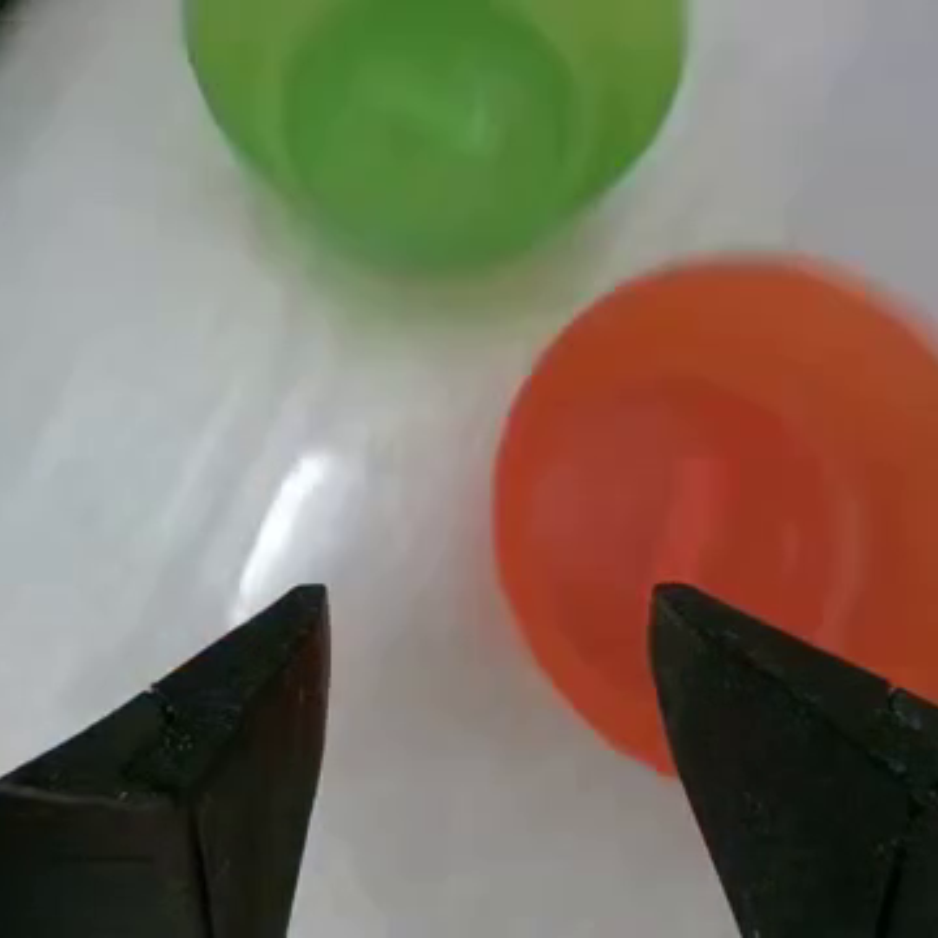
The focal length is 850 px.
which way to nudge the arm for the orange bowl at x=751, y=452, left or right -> Right.
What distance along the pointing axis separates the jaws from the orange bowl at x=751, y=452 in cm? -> About 10.8 cm.
